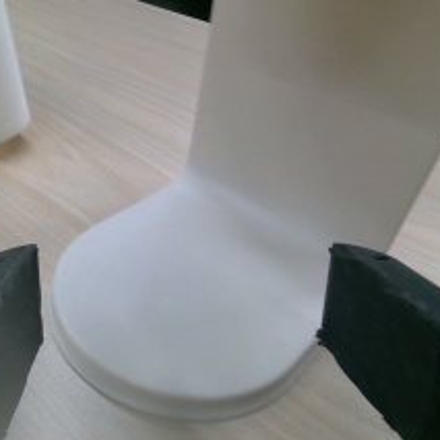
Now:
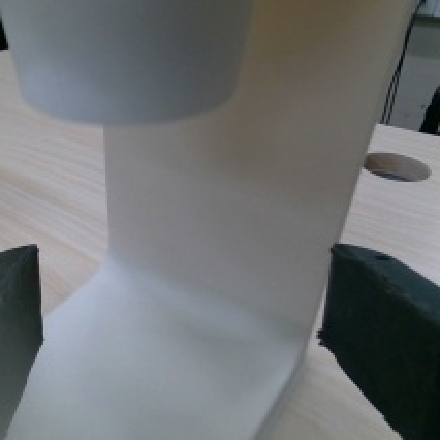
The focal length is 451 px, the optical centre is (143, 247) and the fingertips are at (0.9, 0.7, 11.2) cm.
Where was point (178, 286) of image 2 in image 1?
[253, 200]
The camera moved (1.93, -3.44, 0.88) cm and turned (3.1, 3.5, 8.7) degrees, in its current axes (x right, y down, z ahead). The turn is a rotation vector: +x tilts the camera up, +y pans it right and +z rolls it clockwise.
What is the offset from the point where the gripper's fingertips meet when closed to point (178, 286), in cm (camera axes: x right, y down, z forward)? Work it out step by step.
Match in image 1: (253, 200)
Lens distortion: small
Corrected for the turn = (253, 200) rotated by (-3.1, -3.5, -8.7) degrees = (217, 211)
Shift in y = 211 − 286 = -75 px
Pixels from centre = 211 − 247 = -36 px
Depth = (focal length × move down − pixels from centre × move ahead) ÷ shift = (451 × (-3.44) − (-36) × 0.88) ÷ (-75) = (-1551.44 − (-31.68)) ÷ (-75) = -1519.76 ÷ (-75) = 20.3 cm
Right of the camera = (x − centre x) × depth ÷ focal length = (178 − 143) × 20.3 ÷ 451 = 1.6 cm
Down from the camera = (y − centre y) × depth ÷ focal length = (286 − 247) × 20.3 ÷ 451 = 1.8 cm
Offset = (right, down, depth) − fingertips = (1.6, 1.8, 20.3) − (0.9, 0.7, 11.2) = (0.7, 1.1, 9.1) cm
Would the fingertips close on that exact spot? no
